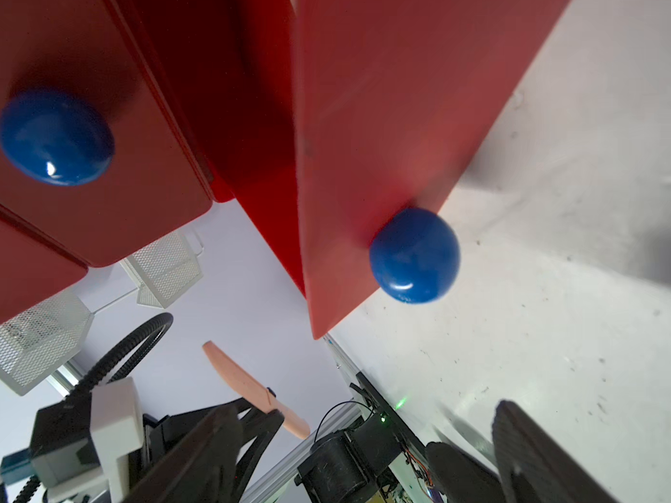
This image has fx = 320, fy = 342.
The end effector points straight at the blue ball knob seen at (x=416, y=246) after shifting 2cm right and 4cm up.
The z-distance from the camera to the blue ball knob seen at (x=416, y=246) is 10cm.
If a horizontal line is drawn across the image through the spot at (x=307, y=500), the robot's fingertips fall above it.
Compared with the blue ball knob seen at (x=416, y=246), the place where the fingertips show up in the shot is lower.
